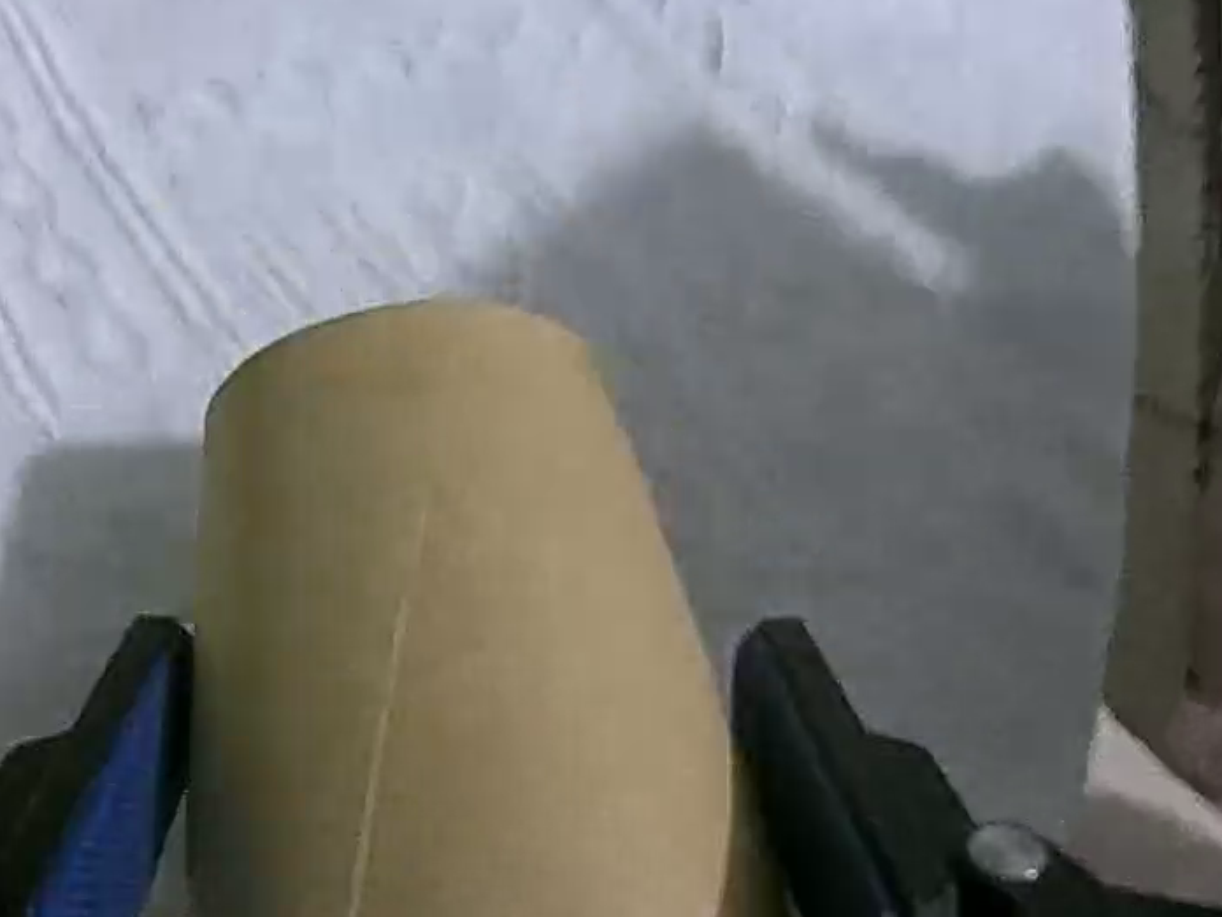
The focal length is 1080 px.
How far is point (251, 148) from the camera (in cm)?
19.6
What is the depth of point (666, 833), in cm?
8.3
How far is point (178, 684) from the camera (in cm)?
10.7
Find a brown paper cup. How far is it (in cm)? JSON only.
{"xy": [478, 854], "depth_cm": 7.9}
